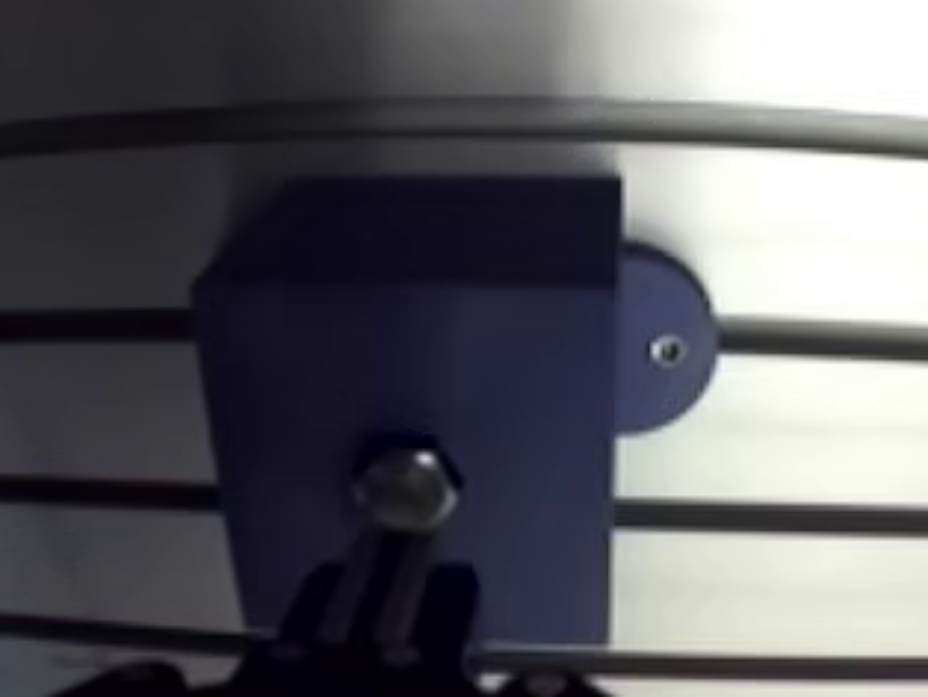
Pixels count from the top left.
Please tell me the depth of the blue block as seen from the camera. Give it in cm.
approx. 18.9cm
